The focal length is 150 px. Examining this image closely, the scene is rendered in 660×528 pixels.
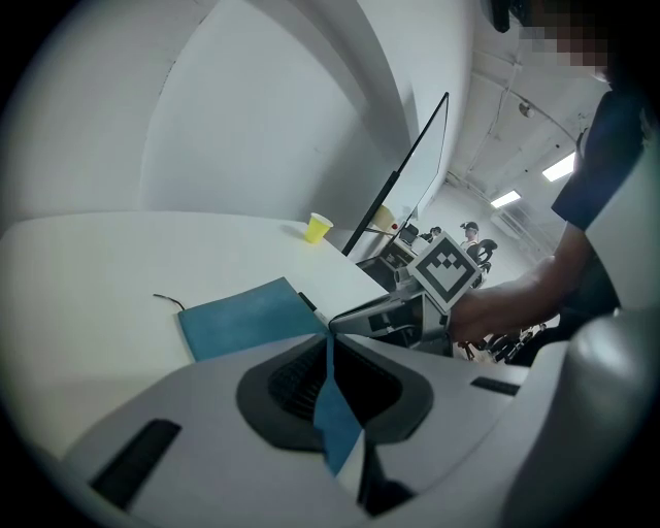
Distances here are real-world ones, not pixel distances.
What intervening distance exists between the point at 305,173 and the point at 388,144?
745 millimetres

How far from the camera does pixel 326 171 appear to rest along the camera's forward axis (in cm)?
73.9

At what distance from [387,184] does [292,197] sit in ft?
1.502

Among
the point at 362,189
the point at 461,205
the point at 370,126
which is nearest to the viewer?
the point at 370,126

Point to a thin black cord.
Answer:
(175,301)

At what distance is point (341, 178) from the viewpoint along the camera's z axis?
34.16 inches

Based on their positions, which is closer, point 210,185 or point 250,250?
point 250,250

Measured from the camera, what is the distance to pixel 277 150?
0.483 m

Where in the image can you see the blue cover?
(251, 316)

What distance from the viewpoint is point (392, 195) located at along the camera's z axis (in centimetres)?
75.8

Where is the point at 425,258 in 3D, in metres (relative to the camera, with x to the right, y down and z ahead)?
(0.100, -0.003, 0.147)

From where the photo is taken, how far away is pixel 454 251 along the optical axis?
0.458ft

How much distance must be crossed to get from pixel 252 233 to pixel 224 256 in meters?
0.117

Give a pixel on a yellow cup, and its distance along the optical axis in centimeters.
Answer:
(318, 227), 44.1 centimeters

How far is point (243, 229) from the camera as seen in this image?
33.8cm

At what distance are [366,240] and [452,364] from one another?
2069 mm

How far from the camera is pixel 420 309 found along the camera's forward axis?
0.481 feet

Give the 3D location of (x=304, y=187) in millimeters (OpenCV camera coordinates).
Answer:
(-122, -360, 710)

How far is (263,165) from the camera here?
0.487 metres

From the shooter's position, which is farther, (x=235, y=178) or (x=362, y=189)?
(x=362, y=189)
